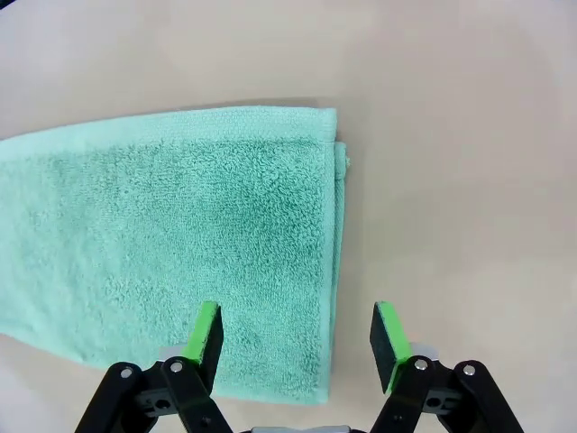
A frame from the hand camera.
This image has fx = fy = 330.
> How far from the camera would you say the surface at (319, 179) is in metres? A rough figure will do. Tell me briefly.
The scene depth at the surface at (319, 179) is 0.17 m.
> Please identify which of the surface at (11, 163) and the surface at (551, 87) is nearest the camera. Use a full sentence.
Of the surface at (11, 163) and the surface at (551, 87), the shallower in depth is the surface at (551, 87).
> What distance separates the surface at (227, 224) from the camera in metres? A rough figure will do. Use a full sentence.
The surface at (227, 224) lies at roughly 0.18 m from the camera.
